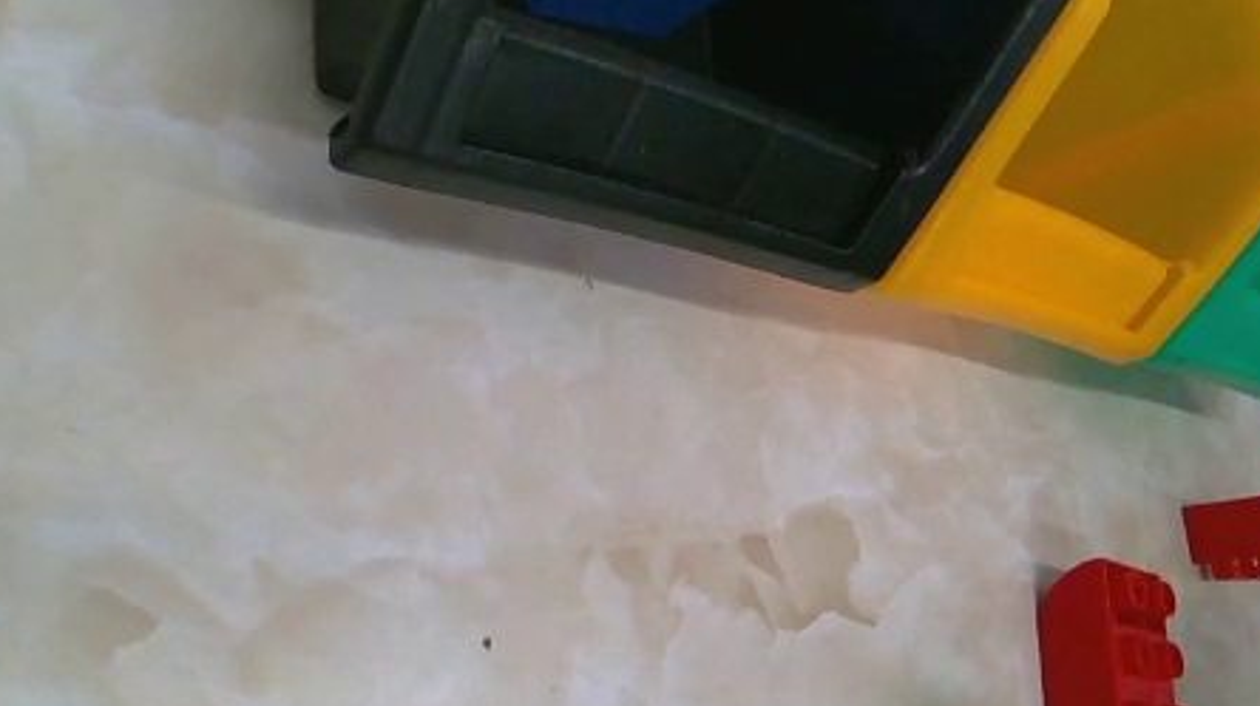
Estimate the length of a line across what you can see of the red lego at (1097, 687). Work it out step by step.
Real span: about 3.3 cm
Endpoints: (1045, 694), (1177, 679)
Apparent span = sqrt((1177 - 1045)^2 + (694 - 679)^2) = 133 px
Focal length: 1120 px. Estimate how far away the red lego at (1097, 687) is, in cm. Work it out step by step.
Distance = focal length * real span / apparent span = 1120 * 3.3 / 133 = 27.8 cm
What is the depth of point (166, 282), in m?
0.17
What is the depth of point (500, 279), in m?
0.21
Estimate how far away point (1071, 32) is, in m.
0.20
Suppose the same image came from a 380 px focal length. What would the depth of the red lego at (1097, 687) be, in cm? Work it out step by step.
Distance = focal length * real span / apparent span = 380 * 3.3 / 133 = 9.4 cm
